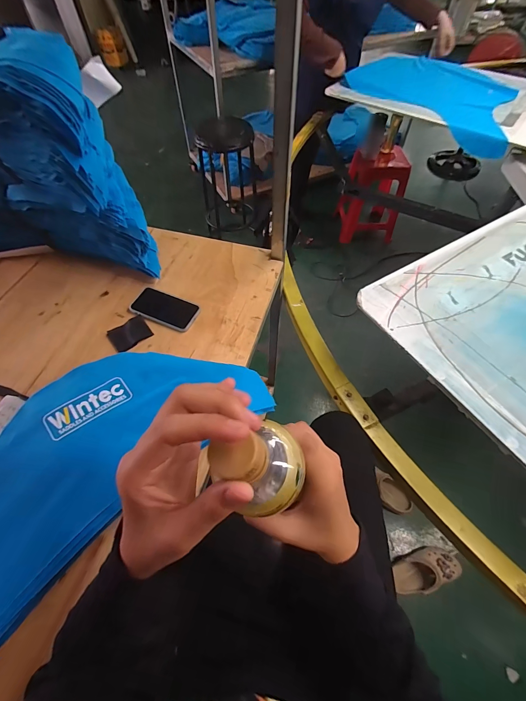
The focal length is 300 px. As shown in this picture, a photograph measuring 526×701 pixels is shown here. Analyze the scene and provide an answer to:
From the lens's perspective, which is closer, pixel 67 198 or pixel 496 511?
pixel 67 198

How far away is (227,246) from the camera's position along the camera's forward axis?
754 mm

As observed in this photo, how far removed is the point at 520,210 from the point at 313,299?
991 millimetres

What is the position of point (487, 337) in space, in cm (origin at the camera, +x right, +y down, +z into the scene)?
(42.4, -2.4, 57.8)

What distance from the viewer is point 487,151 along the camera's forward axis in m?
1.035

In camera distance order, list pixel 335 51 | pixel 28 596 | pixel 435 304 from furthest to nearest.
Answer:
pixel 335 51 > pixel 435 304 > pixel 28 596

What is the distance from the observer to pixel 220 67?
1.494m

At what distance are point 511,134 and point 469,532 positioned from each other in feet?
3.981

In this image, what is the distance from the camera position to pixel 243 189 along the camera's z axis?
188.7 cm

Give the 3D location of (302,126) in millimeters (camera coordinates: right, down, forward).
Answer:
(169, -972, 1331)

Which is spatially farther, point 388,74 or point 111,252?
point 388,74

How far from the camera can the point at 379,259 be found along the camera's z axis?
2.142m

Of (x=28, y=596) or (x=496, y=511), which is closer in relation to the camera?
(x=28, y=596)

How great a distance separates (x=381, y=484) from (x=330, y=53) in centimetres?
160.7

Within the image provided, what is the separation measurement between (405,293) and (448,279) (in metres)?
0.114

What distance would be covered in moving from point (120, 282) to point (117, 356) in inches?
9.65

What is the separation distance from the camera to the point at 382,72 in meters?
1.327

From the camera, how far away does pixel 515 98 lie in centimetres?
117.7

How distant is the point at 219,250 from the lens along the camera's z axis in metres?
0.748

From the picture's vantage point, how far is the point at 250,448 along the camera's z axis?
154mm

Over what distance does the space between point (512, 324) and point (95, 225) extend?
0.841 meters

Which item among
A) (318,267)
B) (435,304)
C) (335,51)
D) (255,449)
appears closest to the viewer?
(255,449)

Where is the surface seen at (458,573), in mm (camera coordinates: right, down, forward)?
(662, 759, 1004)
